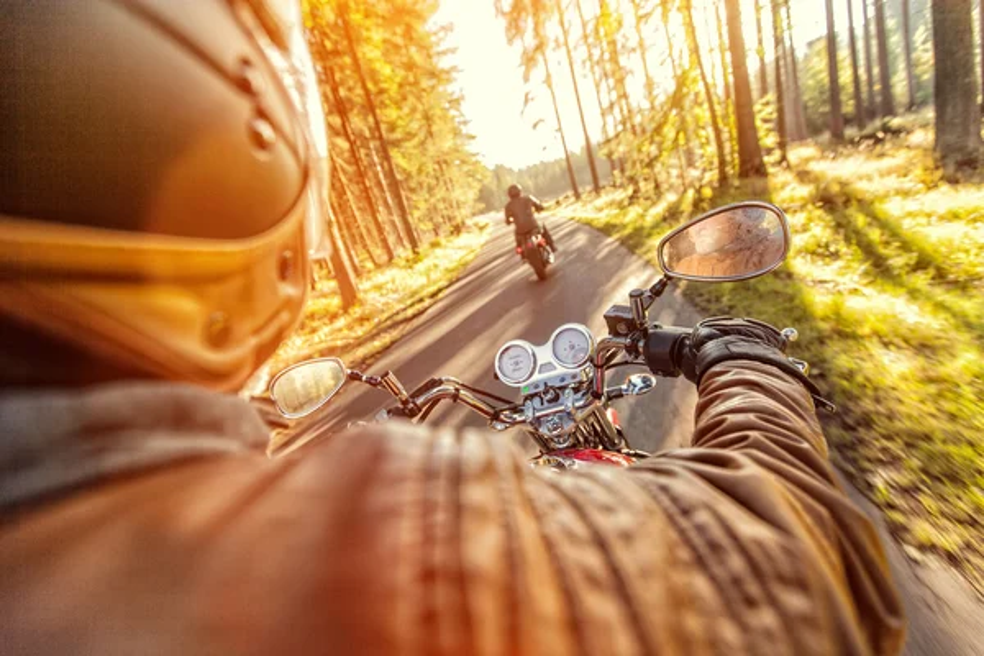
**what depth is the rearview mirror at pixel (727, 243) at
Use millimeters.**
664

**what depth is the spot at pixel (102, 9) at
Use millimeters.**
436

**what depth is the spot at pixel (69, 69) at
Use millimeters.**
425

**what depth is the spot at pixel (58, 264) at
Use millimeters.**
403

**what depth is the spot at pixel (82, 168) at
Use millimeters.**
424

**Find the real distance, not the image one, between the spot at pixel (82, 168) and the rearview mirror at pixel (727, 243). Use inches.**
25.0

